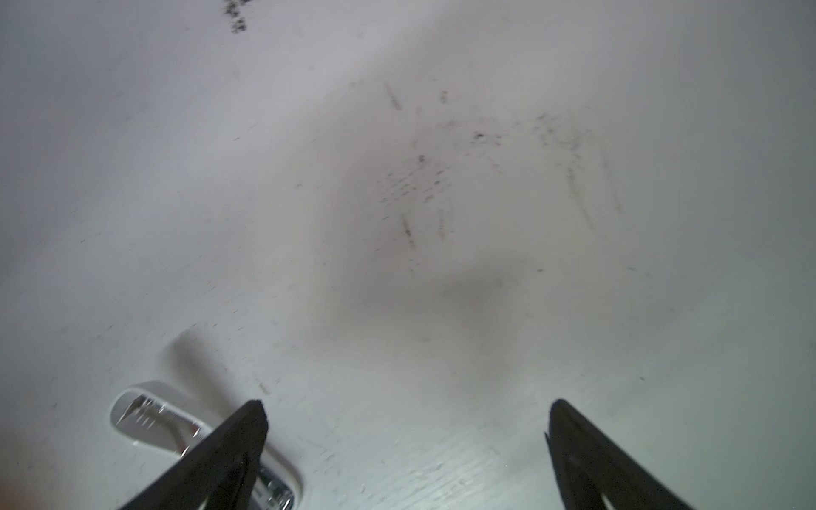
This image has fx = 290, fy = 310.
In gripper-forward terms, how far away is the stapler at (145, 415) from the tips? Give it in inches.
1.7
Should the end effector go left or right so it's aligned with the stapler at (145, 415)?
left
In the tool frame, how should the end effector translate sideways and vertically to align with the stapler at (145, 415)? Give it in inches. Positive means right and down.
[-5.6, 2.3]
